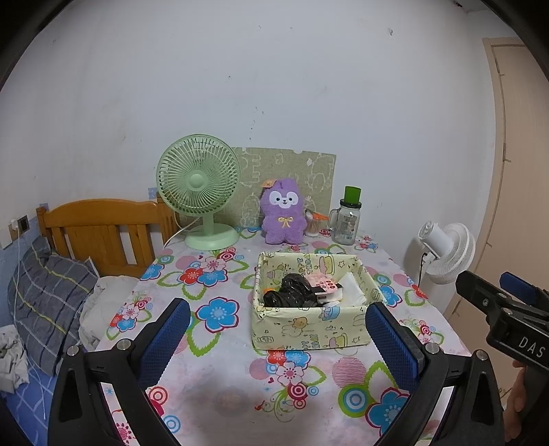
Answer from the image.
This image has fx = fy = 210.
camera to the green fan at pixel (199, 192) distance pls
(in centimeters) About 49 centimeters from the camera.
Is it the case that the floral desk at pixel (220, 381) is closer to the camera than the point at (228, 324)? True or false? True.
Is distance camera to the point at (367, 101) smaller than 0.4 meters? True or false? False.
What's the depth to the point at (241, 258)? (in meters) It's roughly 0.57 meters from the lens.
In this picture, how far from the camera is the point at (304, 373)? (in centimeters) 27 centimeters, roughly.
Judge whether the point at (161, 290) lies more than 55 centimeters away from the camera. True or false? False.
